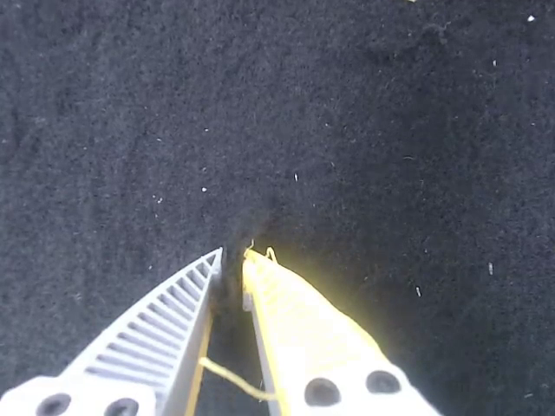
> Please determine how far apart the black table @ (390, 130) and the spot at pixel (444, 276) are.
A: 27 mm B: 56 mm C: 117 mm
B: 56 mm
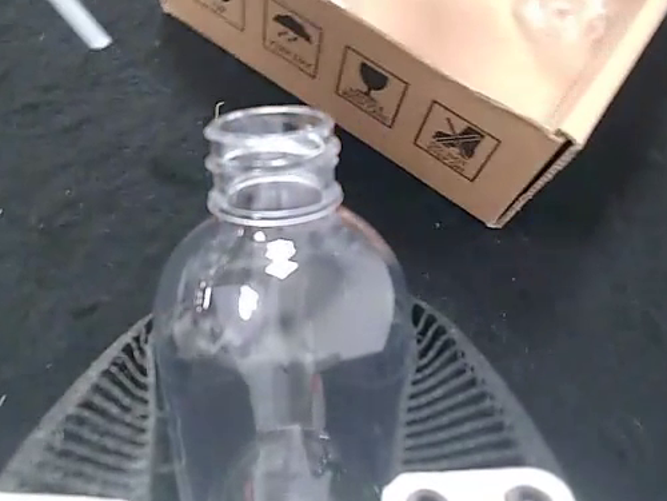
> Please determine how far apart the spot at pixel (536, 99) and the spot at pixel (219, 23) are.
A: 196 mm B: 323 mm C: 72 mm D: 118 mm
D: 118 mm
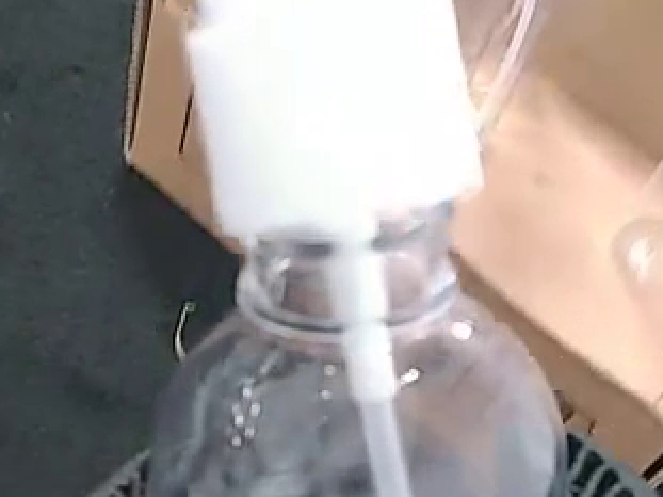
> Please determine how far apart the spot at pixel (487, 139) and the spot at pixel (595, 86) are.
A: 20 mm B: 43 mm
B: 43 mm
